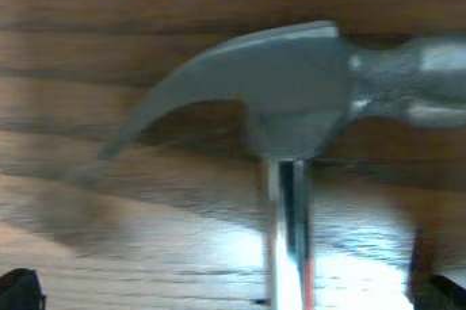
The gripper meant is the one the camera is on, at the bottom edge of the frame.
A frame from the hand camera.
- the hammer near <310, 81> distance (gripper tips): 0.050 metres
